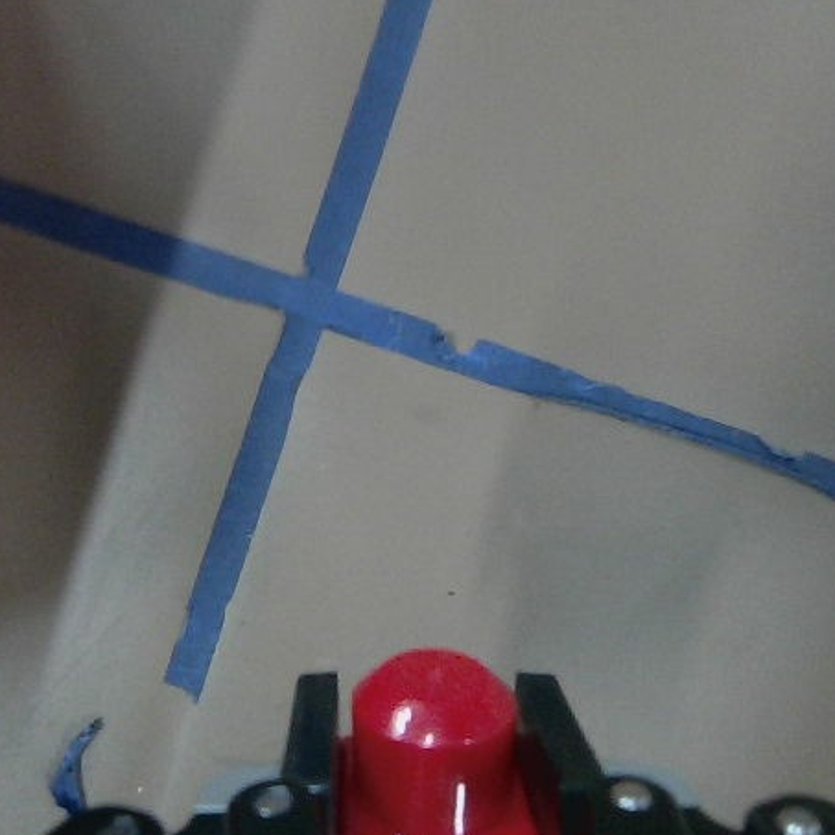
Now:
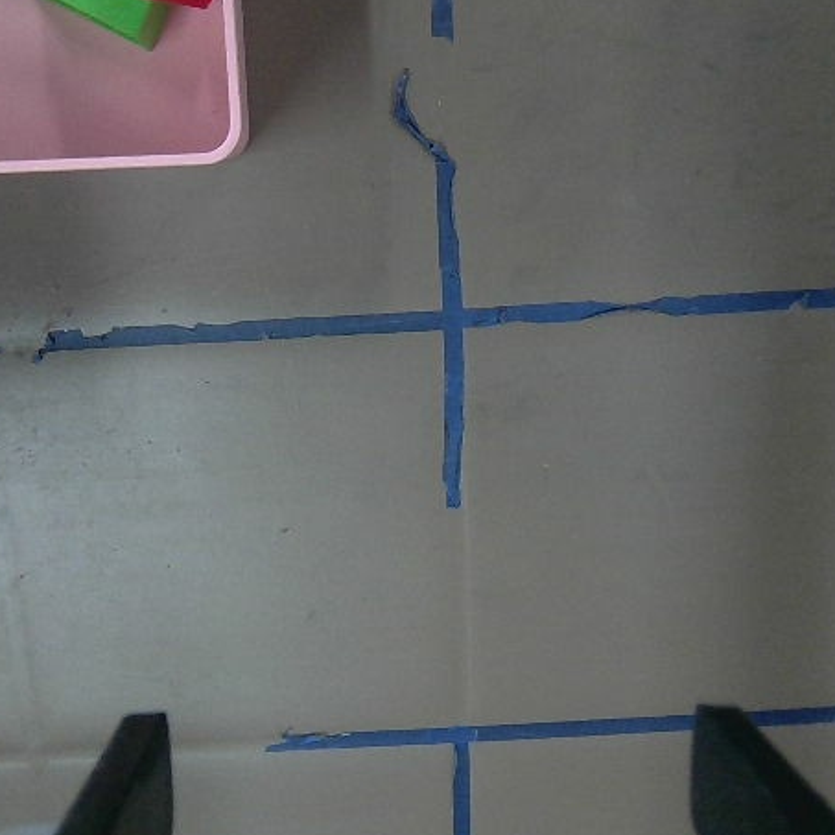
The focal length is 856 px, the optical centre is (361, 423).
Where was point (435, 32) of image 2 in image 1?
[174, 676]
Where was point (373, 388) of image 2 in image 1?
out of view
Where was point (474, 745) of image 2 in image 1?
out of view
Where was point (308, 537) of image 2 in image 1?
out of view
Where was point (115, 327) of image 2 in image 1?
out of view
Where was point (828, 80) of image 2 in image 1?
out of view
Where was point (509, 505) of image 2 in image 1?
out of view
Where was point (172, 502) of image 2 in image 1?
out of view
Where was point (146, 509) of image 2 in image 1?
out of view
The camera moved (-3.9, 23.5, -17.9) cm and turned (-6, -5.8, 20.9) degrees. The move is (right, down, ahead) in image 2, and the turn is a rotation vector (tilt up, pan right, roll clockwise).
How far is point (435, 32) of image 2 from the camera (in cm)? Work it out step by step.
Same point in image 1: (174, 676)
Lens distortion: small
With the camera's turn undone = (174, 676) rotated by (6, 5.8, -20.9) degrees = (347, 613)
Shift in y = 613 − 32 = 581 px
Pixels from centre = 613 − 423 = 190 px
Depth = (focal length × move down − pixels from centre × move ahead) / shift = (856 × 23.5 − 190 × (-17.9)) / 581 = (20116 − (-3401)) / 581 = 23517 / 581 = 40.5 cm
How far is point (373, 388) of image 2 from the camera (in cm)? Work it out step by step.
Same point in image 1: out of view, so can't triangulate
Estimated depth ≈ 44.5 cm
